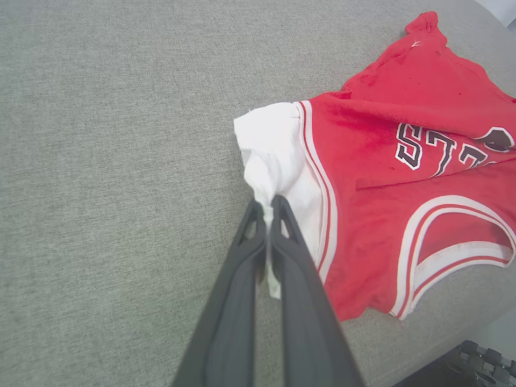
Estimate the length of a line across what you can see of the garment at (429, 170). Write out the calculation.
True span ≈ 22.5 cm
Edge pixels: (370, 65), (482, 263)
Apparent span = √((482 − 370)² + (263 − 65)²) = 227 px
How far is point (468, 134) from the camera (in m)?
0.243
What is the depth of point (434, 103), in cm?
27.4
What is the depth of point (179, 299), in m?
0.164
